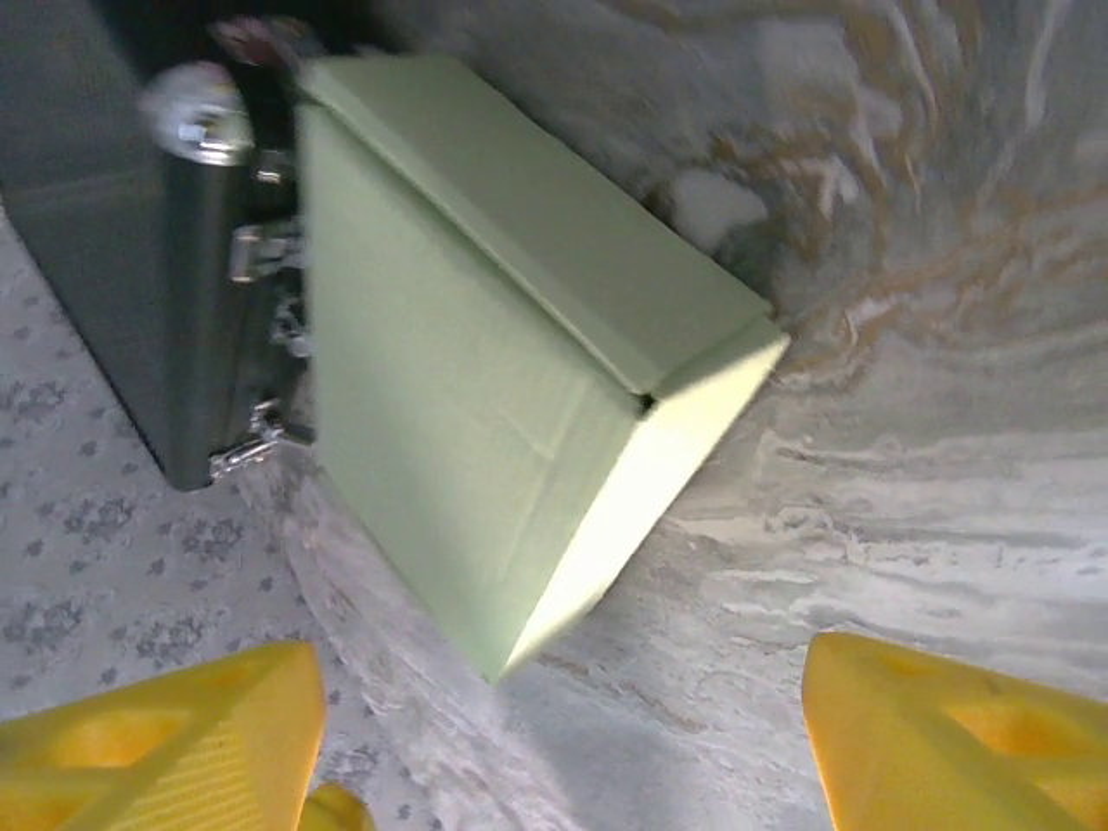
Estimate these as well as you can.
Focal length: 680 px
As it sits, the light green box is 1.8 inches tall.
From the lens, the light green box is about 5.0 inches away.
